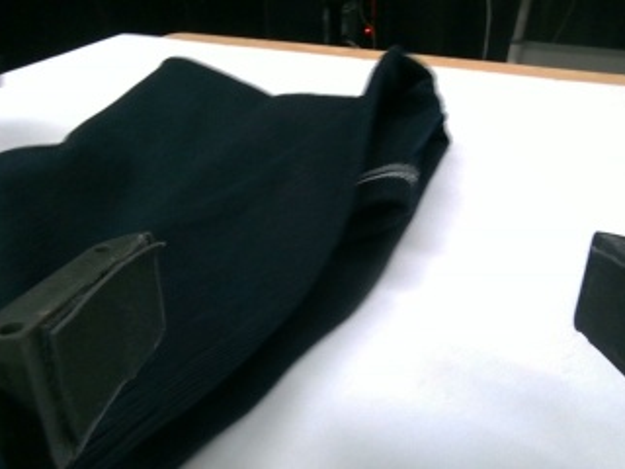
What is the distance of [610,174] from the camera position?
25.5 cm

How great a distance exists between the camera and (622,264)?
77 millimetres

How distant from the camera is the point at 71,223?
0.213m

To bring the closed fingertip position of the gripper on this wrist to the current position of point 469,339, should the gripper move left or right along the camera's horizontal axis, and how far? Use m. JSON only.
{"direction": "right", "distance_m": 0.049}

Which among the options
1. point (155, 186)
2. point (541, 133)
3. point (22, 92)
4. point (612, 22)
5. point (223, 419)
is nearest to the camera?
point (223, 419)

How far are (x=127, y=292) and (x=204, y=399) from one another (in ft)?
0.281

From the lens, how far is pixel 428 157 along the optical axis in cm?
27.3

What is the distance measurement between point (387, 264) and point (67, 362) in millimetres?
160

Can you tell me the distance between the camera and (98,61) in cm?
52.1

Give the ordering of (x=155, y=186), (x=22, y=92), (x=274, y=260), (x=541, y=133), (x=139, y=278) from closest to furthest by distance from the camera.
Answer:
(x=139, y=278)
(x=274, y=260)
(x=155, y=186)
(x=541, y=133)
(x=22, y=92)

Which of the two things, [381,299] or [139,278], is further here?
[381,299]

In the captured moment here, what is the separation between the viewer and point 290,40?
4.922ft

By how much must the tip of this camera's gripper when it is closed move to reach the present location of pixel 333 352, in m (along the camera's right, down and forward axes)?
(-0.006, 0.041, 0.057)

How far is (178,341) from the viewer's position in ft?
0.509

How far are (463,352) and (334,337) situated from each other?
0.051m

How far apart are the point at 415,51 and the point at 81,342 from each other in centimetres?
187.6

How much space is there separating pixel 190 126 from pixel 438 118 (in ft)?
0.527

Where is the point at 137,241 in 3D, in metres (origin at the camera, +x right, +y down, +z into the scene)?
(-0.033, 0.001, 0.083)

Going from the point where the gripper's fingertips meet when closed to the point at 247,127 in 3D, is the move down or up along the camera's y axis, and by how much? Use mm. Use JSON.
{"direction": "up", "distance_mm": 74}

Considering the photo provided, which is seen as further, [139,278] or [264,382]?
[264,382]

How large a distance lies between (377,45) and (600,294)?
2.091 meters

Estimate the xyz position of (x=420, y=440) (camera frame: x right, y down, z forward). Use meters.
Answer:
(0.036, 0.068, 0.139)

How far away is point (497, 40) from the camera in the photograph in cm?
149.5

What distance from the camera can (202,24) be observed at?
58.08 inches

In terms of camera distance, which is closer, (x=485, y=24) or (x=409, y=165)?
(x=409, y=165)

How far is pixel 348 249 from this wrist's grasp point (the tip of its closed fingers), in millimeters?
94

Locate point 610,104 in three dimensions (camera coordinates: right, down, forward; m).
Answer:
(0.243, -0.106, 0.332)
